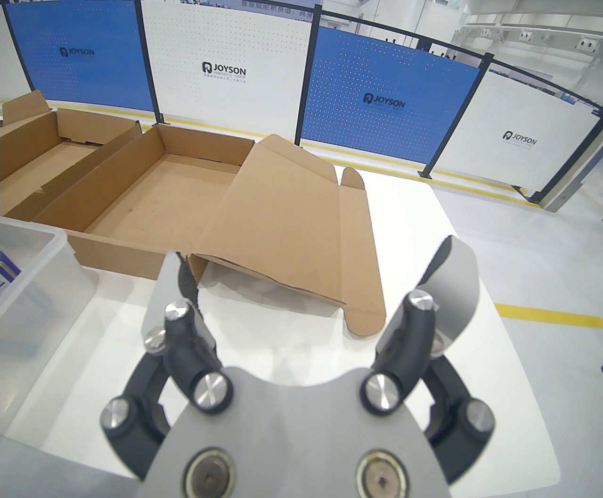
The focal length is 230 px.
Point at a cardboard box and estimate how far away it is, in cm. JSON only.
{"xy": [277, 218], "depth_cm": 34.6}
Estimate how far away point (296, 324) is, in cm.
28.8
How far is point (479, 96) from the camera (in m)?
1.92
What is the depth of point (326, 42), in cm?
180.0
